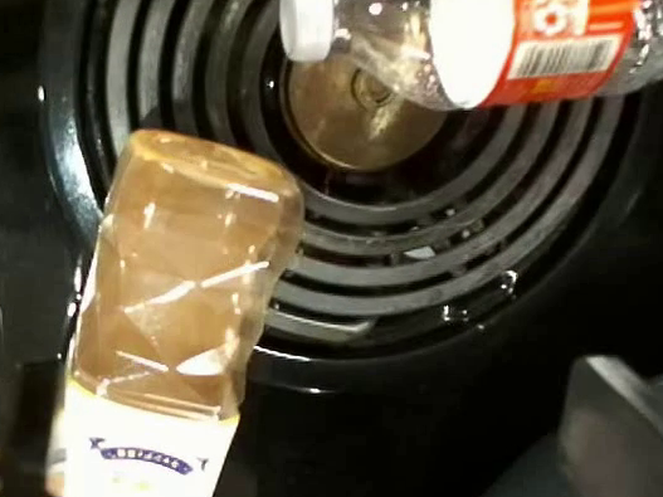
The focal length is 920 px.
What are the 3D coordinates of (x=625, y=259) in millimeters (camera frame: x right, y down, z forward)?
(113, 5, 395)

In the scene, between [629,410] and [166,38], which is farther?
[166,38]

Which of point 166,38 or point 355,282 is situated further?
point 355,282

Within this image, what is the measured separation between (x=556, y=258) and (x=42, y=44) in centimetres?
21.3

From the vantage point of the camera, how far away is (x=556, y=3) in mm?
274

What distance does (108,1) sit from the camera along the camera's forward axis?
12.46 inches

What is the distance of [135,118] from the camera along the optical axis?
1.070 ft

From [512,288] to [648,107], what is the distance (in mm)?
83

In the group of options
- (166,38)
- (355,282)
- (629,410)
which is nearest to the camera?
(629,410)

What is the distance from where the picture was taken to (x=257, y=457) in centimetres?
37.3

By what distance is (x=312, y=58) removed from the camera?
0.326m

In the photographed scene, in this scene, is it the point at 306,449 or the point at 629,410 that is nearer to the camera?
the point at 629,410

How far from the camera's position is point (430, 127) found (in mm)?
355

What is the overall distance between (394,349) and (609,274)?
3.57 inches

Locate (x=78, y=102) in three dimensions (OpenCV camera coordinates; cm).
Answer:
(-8.9, -5.2, 32.1)

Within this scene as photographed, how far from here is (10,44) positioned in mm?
314

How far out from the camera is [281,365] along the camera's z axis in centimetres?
36.3

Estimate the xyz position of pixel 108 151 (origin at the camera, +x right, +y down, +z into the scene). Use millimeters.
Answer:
(-80, -35, 327)

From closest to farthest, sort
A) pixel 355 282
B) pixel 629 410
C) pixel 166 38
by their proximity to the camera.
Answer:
pixel 629 410, pixel 166 38, pixel 355 282

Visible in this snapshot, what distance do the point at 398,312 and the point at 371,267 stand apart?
24 mm

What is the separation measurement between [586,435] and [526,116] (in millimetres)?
219

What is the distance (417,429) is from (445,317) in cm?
4.9

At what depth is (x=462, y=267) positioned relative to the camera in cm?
37.3
